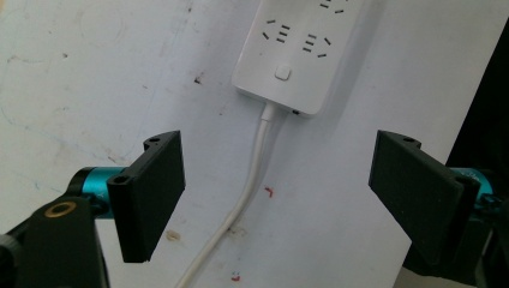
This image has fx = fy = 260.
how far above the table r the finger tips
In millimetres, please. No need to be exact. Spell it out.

One hundred fifty-one millimetres

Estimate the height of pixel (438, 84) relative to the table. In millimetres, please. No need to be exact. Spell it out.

Zero millimetres

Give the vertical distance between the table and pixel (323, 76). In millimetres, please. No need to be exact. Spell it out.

Twenty-eight millimetres

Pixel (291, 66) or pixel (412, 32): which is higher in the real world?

Pixel (291, 66)

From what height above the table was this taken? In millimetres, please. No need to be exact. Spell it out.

Two hundred sixty-five millimetres

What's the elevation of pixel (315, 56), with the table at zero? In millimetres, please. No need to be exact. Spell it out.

Twenty-nine millimetres

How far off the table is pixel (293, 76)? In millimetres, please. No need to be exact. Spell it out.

Twenty-nine millimetres

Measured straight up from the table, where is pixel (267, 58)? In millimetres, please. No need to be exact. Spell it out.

Twenty-nine millimetres

